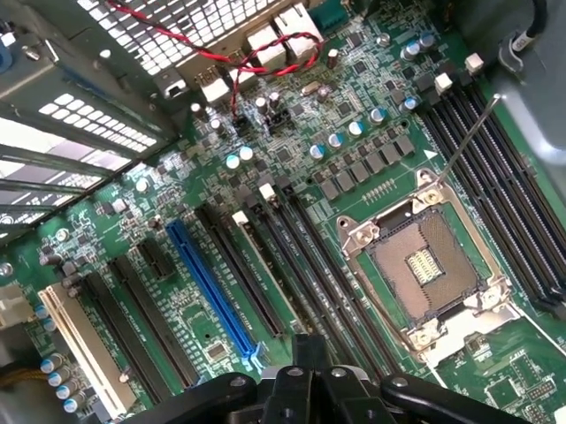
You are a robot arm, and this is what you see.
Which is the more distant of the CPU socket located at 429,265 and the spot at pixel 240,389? the CPU socket located at 429,265
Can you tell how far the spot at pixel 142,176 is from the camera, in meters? approximately 0.213 meters
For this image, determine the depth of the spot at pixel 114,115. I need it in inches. approximately 5.8 inches
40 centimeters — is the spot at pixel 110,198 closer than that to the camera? yes
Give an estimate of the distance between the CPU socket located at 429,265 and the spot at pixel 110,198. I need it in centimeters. approximately 19.9 centimeters
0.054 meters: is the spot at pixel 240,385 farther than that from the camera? yes
